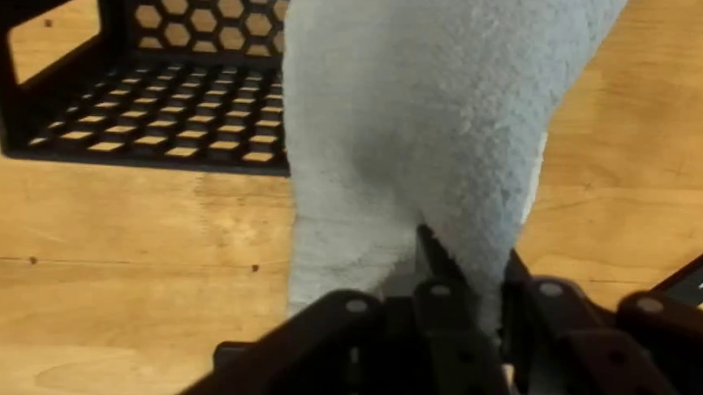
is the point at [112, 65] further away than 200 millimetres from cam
Yes

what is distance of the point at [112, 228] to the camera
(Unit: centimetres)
~40.4 centimetres

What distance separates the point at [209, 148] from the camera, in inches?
~9.9 inches

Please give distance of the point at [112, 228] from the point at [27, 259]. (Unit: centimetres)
~7.0 centimetres

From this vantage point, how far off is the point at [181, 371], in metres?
~0.467 metres

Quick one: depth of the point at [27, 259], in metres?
~0.417 metres

